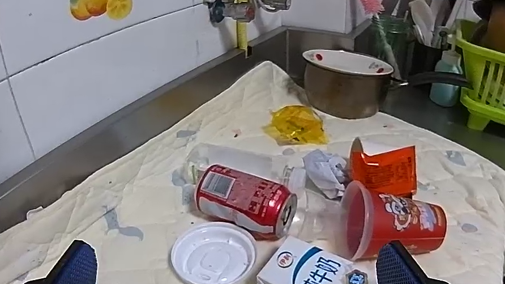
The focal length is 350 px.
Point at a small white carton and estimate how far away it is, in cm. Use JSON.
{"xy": [307, 281], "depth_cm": 30.5}
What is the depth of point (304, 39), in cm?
79.2
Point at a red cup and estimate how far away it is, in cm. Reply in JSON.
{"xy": [373, 220], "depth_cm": 32.6}
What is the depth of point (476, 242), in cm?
35.8
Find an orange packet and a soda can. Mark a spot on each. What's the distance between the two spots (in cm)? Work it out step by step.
Orange packet: at (385, 171), depth: about 40.9 cm
Soda can: at (256, 204), depth: about 37.6 cm
Difference in the image plane: about 16.8 cm
Depth difference = 40.9 - 37.6 = 3.3 cm
Straight-line distance = sqrt(difference in the image plane^2 + depth difference^2) = sqrt(16.8^2 + 3.3^2) = 17.1 cm
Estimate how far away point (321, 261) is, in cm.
32.4
